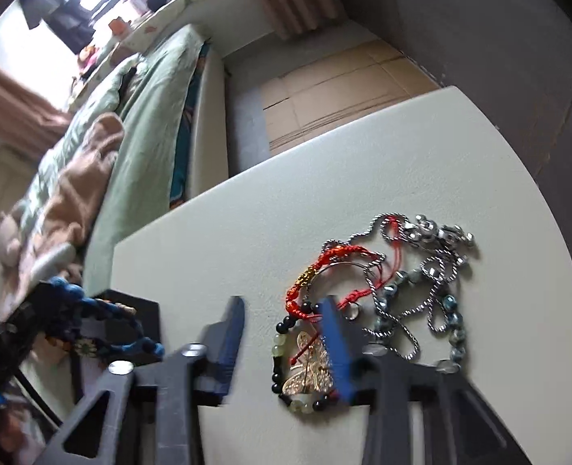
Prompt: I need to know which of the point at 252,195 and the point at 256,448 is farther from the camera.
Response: the point at 252,195

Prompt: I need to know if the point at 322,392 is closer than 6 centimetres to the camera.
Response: nope

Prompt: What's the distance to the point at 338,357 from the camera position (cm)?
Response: about 8.0 centimetres

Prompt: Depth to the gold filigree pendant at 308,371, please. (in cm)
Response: about 13.3 centimetres

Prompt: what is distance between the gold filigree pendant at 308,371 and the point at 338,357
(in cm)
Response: about 6.5 centimetres

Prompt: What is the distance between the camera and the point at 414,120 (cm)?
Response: about 16.3 centimetres

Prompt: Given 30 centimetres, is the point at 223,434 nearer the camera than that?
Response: yep

